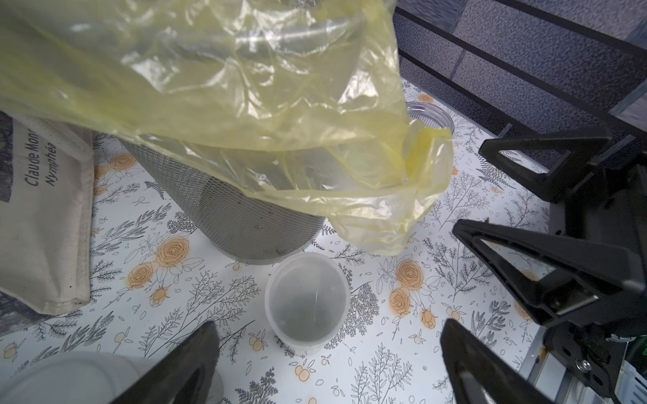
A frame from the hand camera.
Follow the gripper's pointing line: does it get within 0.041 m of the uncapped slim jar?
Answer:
Nope.
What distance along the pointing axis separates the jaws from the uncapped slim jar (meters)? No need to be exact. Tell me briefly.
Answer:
The axial distance from the jaws to the uncapped slim jar is 0.06 m.
